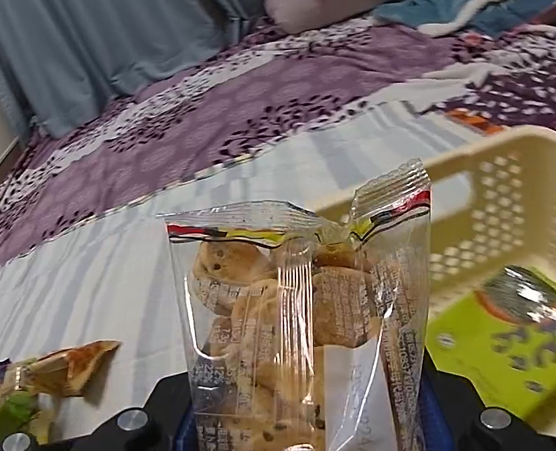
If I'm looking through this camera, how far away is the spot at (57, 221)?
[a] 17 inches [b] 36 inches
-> b
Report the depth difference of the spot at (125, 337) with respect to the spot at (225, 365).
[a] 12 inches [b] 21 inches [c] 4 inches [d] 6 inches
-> a
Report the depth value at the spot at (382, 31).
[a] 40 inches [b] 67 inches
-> a
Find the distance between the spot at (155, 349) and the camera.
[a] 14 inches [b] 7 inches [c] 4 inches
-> a
